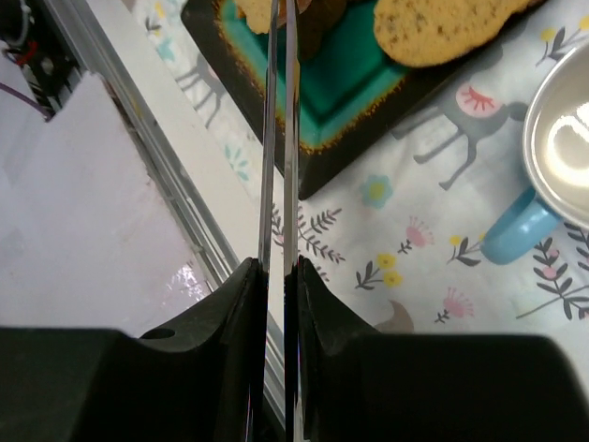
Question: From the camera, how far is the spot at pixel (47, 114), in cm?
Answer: 48.2 centimeters

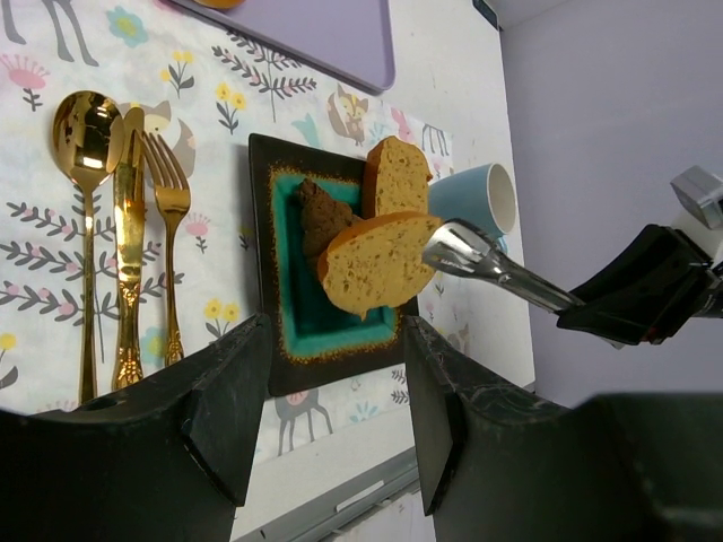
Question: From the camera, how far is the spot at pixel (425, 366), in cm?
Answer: 10.1 centimeters

